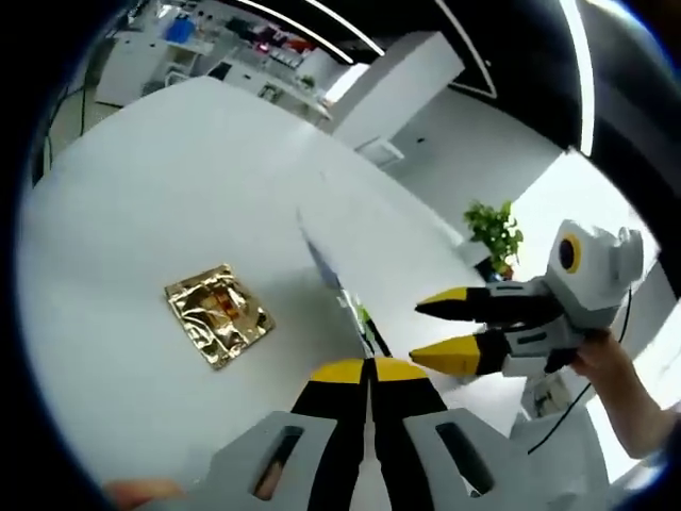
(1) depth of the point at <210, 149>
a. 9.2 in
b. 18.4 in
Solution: a.
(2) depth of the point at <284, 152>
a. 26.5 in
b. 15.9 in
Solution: b.
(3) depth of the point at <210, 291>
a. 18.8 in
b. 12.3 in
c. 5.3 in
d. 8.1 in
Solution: c.
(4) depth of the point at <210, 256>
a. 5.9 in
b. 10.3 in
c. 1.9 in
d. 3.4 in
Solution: a.
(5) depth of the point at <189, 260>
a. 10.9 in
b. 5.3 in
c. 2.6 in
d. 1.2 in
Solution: b.
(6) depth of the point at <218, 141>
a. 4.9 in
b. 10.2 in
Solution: b.
